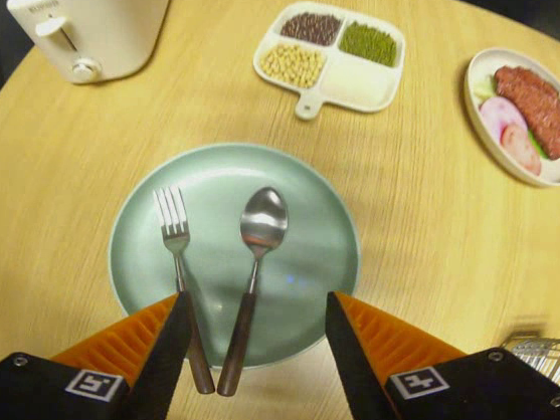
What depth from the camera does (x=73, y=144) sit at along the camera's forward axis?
1.037ft

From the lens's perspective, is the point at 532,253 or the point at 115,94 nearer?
the point at 532,253

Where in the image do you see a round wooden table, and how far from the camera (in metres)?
(58,194), 0.300 metres

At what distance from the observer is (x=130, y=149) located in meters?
0.317

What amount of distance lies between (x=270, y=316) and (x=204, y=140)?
8.08 inches

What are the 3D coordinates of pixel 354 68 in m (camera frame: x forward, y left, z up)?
(0.332, -0.087, 0.179)

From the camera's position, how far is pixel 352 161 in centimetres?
31.8

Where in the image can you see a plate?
(311,264)

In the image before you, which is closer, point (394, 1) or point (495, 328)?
point (495, 328)

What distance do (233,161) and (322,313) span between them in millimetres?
173

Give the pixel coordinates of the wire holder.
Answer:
(557,357)

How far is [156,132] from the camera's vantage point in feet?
1.062

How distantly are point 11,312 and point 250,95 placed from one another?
0.402m

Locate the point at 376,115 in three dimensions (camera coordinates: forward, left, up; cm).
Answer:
(33.0, -10.5, 11.4)

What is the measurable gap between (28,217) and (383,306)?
382 mm

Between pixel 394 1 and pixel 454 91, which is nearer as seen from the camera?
pixel 454 91

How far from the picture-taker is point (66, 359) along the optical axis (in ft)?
0.277

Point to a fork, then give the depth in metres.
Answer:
(180,274), 0.271 metres

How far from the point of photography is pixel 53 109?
1.080 feet

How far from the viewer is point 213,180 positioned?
11.67 inches

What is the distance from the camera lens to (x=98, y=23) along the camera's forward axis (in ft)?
0.772
